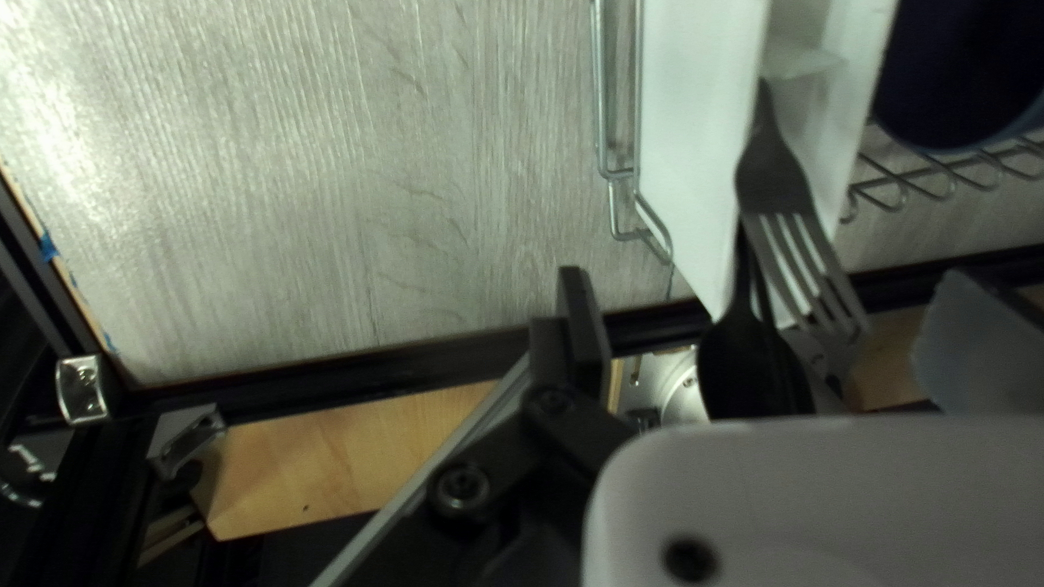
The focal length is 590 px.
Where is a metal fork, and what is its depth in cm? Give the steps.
Position in the image: (799, 263)
Opposite edges: (754, 249), (819, 221)
Size in pixels = √((819 - 754)² + (249 - 221)²) = 71 px
True size ≈ 2.1 cm
Distance from the camera = focal length × true size / size in pixels = 590 × 2.1 / 71 = 17.5 cm
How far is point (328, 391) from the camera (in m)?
0.33
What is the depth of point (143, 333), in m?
0.30
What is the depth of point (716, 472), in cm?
7.7
